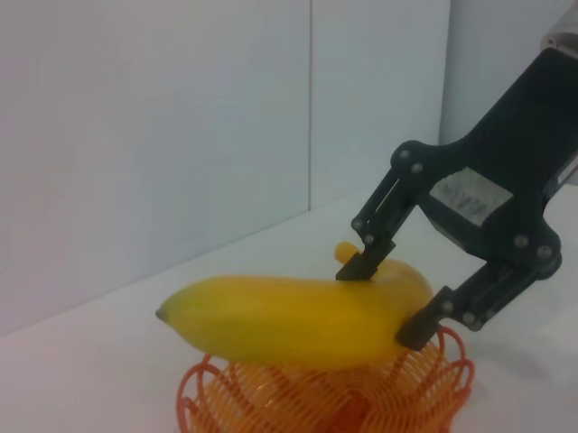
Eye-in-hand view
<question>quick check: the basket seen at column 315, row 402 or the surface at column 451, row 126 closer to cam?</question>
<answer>The basket seen at column 315, row 402</answer>
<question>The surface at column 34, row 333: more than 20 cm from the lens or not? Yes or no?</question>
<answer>Yes</answer>
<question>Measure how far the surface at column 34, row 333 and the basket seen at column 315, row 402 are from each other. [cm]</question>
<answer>23.1 cm</answer>
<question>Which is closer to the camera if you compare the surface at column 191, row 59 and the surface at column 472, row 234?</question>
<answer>The surface at column 472, row 234</answer>
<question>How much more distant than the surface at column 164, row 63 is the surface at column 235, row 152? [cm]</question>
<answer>9.3 cm</answer>
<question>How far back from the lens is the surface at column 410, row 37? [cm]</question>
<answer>79.3 cm</answer>
